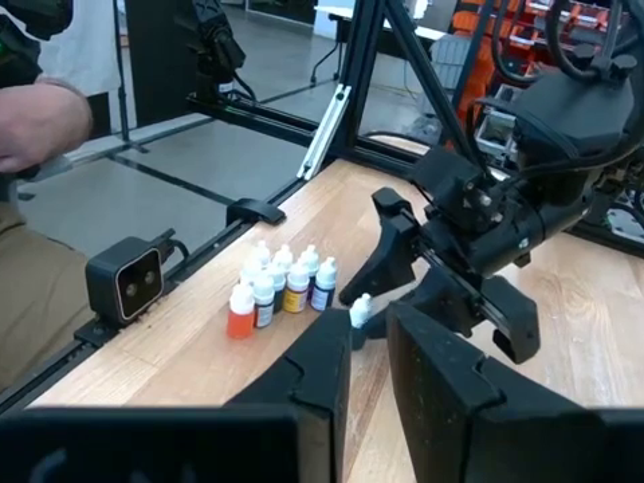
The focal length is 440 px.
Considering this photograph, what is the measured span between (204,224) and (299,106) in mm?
1739

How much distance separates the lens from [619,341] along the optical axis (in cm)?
40.7

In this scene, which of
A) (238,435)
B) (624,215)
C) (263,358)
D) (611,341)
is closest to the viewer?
(238,435)

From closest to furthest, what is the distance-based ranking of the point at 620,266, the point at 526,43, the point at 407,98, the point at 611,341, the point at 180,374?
1. the point at 180,374
2. the point at 611,341
3. the point at 620,266
4. the point at 526,43
5. the point at 407,98

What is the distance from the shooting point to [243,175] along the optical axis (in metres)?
2.409

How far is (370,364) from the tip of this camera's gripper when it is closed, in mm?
232

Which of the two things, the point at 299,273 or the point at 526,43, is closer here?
the point at 299,273

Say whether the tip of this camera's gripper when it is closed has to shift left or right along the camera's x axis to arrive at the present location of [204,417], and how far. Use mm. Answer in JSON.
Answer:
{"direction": "left", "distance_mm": 21}

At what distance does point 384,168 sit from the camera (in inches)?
25.52

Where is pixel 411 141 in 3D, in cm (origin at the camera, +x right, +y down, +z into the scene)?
(15.6, -17.5, 75.9)

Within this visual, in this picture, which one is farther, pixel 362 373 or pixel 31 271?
pixel 31 271

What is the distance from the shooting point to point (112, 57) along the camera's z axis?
87.85 inches

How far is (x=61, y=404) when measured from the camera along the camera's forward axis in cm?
26.9

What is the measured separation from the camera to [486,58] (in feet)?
7.269

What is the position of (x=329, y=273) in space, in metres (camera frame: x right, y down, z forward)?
(0.006, 0.025, 0.353)

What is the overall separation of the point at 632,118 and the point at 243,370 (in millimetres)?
293

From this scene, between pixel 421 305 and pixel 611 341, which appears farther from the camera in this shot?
pixel 611 341

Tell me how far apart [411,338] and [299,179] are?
1.675 feet

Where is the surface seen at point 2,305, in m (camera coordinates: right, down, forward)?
(-0.436, 0.087, 0.591)

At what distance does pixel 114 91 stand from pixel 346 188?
222.2cm

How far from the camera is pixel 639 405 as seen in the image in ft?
1.115

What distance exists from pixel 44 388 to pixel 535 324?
0.300m

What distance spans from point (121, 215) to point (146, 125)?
98.9cm

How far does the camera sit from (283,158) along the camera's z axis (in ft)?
8.863

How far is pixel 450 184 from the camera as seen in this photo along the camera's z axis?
0.903ft

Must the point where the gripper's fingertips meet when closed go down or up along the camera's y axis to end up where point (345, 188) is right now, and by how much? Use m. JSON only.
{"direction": "up", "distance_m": 0.090}

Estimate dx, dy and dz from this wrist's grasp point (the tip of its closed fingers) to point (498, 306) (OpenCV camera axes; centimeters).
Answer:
(9.4, 2.0, 14.9)
